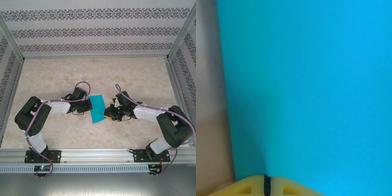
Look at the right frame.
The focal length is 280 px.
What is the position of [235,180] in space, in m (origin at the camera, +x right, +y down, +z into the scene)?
(-0.019, 0.026, 0.088)

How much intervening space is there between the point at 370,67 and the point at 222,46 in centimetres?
6.3

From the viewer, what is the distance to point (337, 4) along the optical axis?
0.096m

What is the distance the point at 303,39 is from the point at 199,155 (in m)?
0.048

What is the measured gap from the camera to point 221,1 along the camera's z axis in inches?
2.93

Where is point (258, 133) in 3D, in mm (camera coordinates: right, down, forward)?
(-11, 11, 88)

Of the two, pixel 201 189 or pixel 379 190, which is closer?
pixel 201 189

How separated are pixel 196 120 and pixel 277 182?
3.1cm

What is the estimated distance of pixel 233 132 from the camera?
8.3 cm

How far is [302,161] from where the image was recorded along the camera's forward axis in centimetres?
10.3

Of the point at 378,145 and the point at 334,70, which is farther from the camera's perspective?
the point at 378,145

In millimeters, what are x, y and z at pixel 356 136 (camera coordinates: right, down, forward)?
(25, 16, 118)

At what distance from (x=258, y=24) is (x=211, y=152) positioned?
0.040 meters

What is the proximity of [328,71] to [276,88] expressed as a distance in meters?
0.022

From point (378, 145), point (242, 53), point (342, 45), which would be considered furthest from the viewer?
point (378, 145)

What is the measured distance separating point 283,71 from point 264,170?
3.4 centimetres

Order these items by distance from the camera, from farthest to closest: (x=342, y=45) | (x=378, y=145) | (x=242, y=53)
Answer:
(x=378, y=145) → (x=342, y=45) → (x=242, y=53)

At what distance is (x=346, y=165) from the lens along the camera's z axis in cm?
11.8

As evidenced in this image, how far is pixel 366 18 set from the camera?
0.107m

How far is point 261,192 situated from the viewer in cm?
7.9

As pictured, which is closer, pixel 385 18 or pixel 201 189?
pixel 201 189

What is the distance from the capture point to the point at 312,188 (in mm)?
109

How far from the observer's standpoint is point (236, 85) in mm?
81
